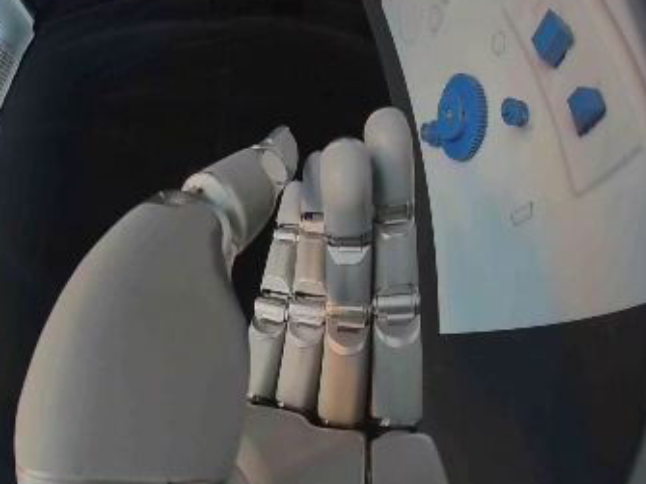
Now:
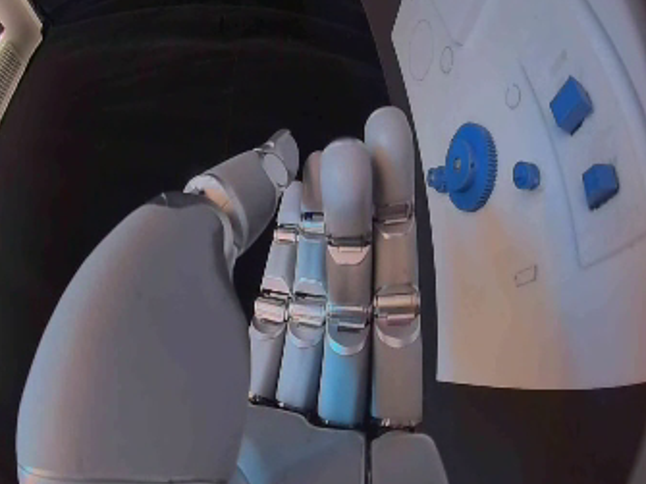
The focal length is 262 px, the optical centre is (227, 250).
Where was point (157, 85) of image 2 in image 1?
[151, 70]
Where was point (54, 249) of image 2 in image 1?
[56, 239]
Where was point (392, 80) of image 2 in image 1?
[384, 47]
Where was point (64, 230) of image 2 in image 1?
[65, 220]
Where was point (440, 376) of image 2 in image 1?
[442, 330]
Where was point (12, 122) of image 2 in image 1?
[8, 120]
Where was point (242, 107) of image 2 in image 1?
[236, 85]
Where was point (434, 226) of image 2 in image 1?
[430, 181]
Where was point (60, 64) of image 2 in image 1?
[54, 58]
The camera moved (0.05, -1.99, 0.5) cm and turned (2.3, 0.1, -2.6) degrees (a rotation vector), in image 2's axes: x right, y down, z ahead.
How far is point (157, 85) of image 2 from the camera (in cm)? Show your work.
Match in image 1: (151, 70)
Lens distortion: too large to triangulate
Depth by eye ≈ 74.2 cm
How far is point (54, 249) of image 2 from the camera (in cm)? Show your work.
Match in image 1: (56, 239)
Lens distortion: too large to triangulate
Depth by eye ≈ 70.0 cm
